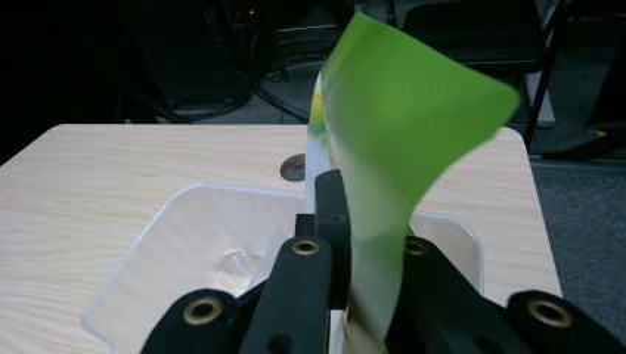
How far away does the spot at pixel (135,168) sit from the point where this was shot?
Answer: 47.1 centimetres
Where along the depth axis is the spot at pixel (448,204), counting from the camera?
Answer: 31.9 centimetres
Which one is less deep in the scene, the spot at pixel (231,127) or the spot at pixel (598,157)?
Answer: The spot at pixel (231,127)
